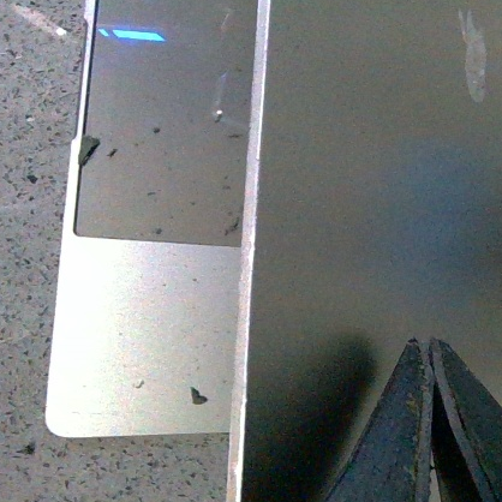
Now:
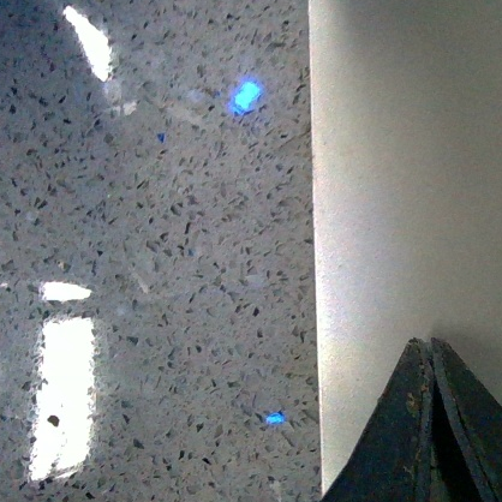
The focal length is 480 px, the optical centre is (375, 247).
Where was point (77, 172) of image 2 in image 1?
out of view
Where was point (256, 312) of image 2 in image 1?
[30, 198]
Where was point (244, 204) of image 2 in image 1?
[29, 131]
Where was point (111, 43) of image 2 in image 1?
out of view
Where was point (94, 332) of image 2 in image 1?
out of view
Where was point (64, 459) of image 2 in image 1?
out of view
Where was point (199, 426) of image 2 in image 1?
out of view
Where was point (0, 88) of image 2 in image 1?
out of view
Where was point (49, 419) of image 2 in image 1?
out of view
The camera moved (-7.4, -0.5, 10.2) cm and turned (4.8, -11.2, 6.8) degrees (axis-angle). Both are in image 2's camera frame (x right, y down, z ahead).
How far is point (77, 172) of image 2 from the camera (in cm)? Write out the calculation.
Same point in image 1: out of view, so can't triangulate
Depth by eye ≈ 12.8 cm
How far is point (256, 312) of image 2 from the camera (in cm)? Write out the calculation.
Same point in image 1: (30, 198)
Lens distortion: too large to triangulate
Depth by eye ≈ 12.3 cm
